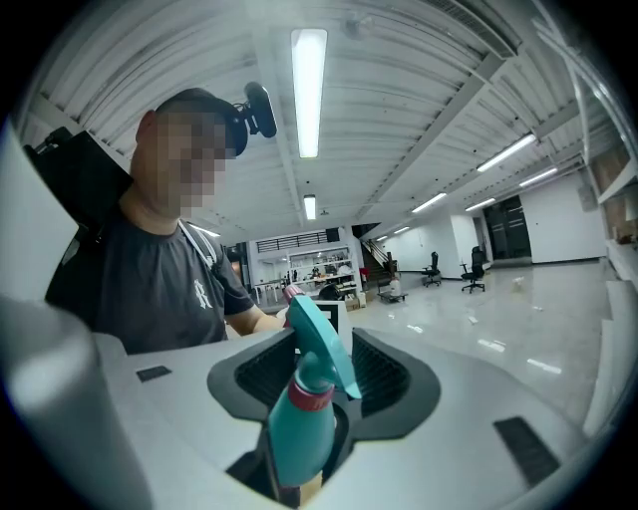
**How far is point (367, 173) from where the picture was taken in cm?**
251 centimeters.

**Which has the lower depth value, point (447, 181) or point (417, 298)?**
Point (447, 181).

**Report the point-to-point distance between point (417, 298) and point (247, 198). I need it in cm.**
474 centimeters.

**Please report the distance between the lens and point (245, 207). I need it in cm.**
297 centimeters.

